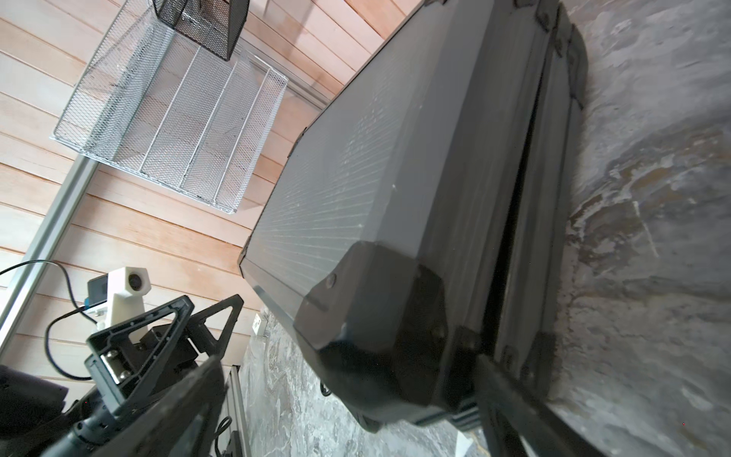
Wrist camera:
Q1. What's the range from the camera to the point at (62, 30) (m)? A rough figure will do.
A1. 0.52m

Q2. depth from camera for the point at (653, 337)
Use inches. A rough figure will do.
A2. 4in

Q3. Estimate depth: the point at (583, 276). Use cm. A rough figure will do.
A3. 13cm

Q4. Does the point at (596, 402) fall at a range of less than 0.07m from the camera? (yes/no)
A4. No

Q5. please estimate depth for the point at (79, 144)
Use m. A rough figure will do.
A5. 0.47m

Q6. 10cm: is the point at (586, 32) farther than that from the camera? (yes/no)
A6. Yes

